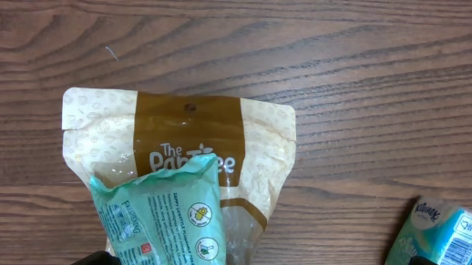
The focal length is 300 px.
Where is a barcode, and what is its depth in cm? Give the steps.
Location: (460, 249)
Opposite edges: (447, 250), (468, 261)
Size in pixels = √((468 − 447)² + (261 − 250)²) = 24 px
True size ≈ 1.5 cm
Depth = focal length × true size ÷ size in pixels = 300 × 1.5 ÷ 24 = 18.8 cm
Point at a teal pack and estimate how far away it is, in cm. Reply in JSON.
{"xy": [444, 233], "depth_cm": 19.4}
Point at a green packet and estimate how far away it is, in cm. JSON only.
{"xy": [160, 213], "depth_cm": 15.8}
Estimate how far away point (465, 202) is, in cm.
24.6
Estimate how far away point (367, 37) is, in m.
0.23
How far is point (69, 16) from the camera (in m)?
0.21
